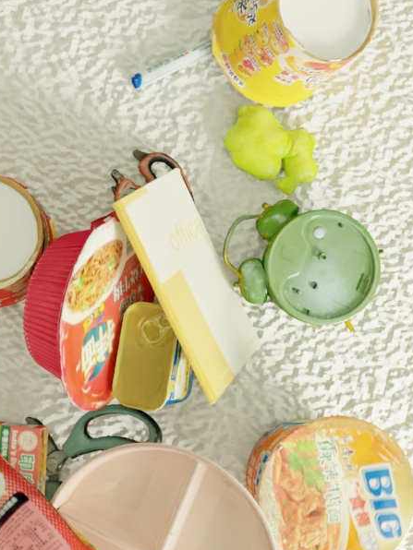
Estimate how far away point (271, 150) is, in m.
0.87
